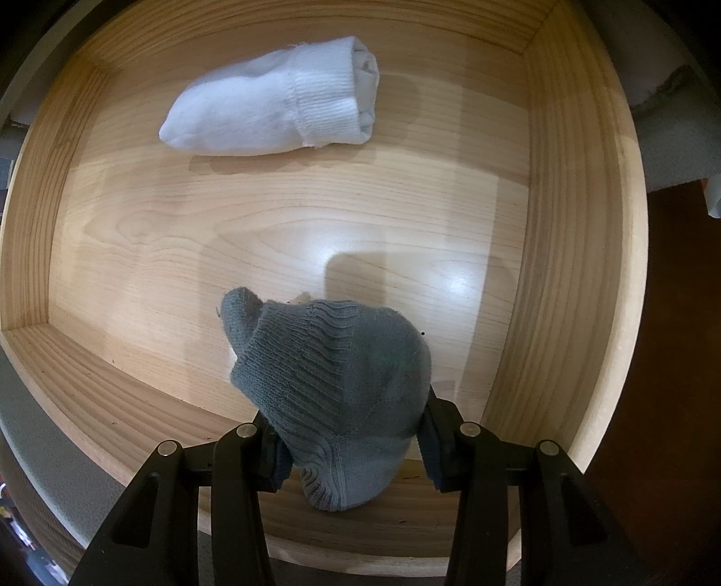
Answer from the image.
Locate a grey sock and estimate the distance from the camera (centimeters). <338, 379>, 7 cm
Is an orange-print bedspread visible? No.
